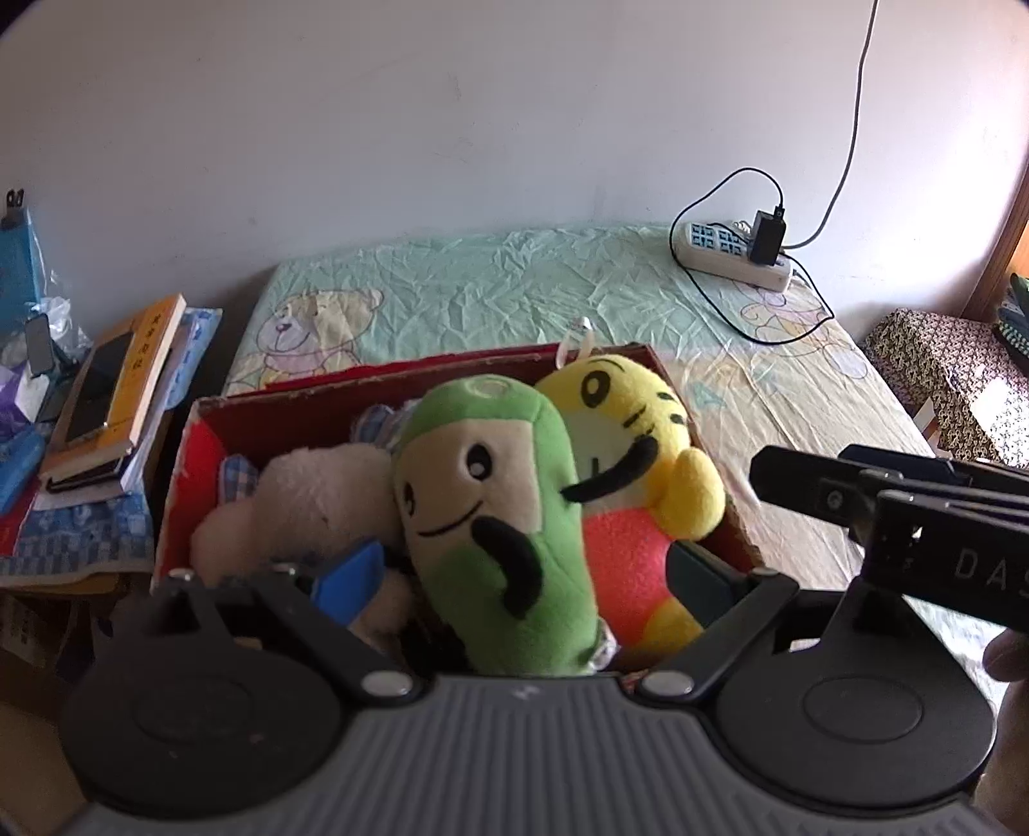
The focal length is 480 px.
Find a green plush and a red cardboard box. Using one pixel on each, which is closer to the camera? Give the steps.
Green plush: pixel (483, 465), depth ~ 17.0 cm
Red cardboard box: pixel (265, 425), depth ~ 26.6 cm
Depths: 17.0 < 26.6
Closer to the camera: green plush
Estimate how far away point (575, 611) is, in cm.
15.4
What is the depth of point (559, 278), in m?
0.570
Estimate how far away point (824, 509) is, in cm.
11.4
